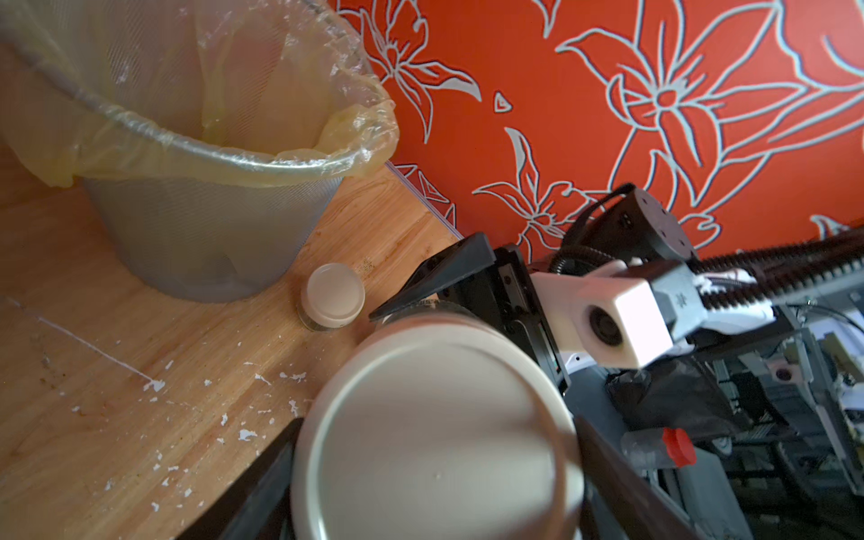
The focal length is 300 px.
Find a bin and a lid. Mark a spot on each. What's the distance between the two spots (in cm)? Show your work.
Bin: pixel (211, 111), depth ≈ 39.1 cm
Lid: pixel (331, 295), depth ≈ 40.7 cm
Offset in the image plane ≈ 27.0 cm
Depth offset = 40.7 − 39.1 = 1.6 cm
Straight-line distance = √(offset in the image plane² + depth offset²) = √(27.0² + 1.6²) = 27.0 cm
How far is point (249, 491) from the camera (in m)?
0.068
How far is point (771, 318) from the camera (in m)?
0.347
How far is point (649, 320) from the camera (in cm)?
13.4
